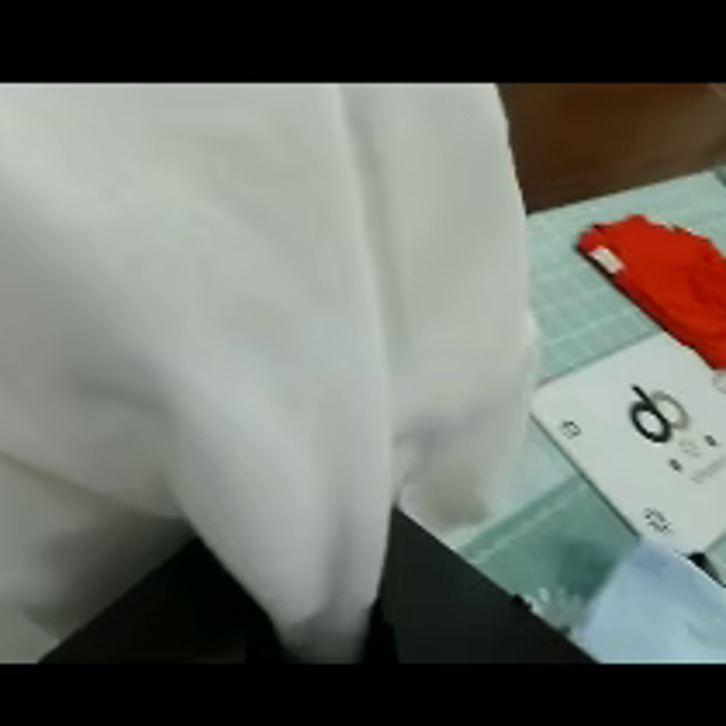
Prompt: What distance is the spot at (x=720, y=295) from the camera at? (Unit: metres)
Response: About 1.276 m

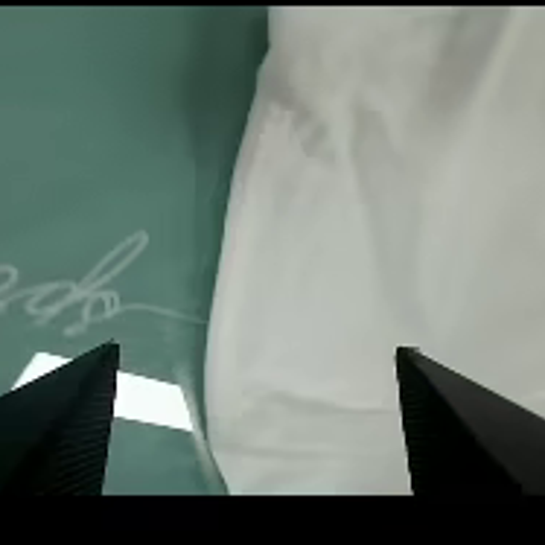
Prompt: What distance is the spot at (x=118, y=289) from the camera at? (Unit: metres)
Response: About 0.244 m

